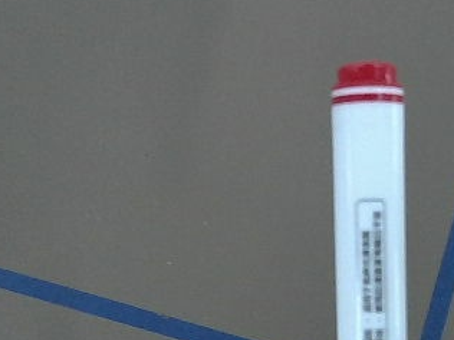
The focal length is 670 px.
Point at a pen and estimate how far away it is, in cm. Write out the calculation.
Position in the image: (367, 96)
Edge pixels: (336, 301), (405, 300)
Apparent size = √((405 - 336)² + (301 - 300)²) = 69 px
Actual size ≈ 1.3 cm
Depth = focal length × actual size / apparent size = 670 × 1.3 / 69 = 12.6 cm
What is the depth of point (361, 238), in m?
0.127
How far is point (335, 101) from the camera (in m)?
0.129
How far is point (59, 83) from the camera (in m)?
0.347
